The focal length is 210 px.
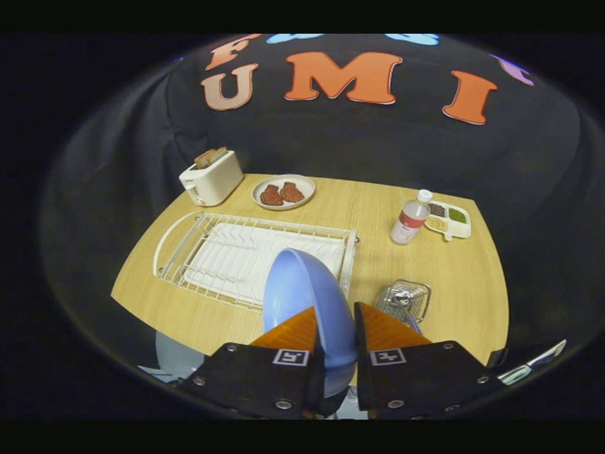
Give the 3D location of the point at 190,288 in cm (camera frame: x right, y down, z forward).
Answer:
(-29.6, 17.4, 45.6)

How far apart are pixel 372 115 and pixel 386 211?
329mm

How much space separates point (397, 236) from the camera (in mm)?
453

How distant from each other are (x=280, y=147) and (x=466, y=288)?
74.6cm

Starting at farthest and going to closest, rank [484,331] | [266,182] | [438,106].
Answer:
[266,182]
[438,106]
[484,331]

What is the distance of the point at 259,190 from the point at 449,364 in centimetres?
66.5

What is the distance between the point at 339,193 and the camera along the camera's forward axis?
0.62 meters

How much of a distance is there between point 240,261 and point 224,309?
0.470 ft

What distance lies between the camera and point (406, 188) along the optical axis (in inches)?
24.14

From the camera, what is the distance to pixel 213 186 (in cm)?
58.5

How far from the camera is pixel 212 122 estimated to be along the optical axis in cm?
62.9

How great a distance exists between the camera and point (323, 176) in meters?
0.72

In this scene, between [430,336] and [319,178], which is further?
[319,178]

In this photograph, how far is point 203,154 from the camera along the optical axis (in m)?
0.57

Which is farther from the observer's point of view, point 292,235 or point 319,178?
point 319,178

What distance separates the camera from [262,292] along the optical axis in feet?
1.43

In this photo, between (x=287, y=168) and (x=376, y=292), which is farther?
(x=287, y=168)

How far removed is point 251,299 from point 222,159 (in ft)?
1.56

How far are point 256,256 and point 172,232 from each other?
1.104 ft

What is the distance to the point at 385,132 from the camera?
0.51m

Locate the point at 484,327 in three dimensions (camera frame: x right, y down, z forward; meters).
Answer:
(0.419, 0.276, 0.285)

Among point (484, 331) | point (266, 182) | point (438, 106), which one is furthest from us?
point (266, 182)

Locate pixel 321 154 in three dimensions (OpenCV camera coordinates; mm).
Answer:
(54, -277, 644)
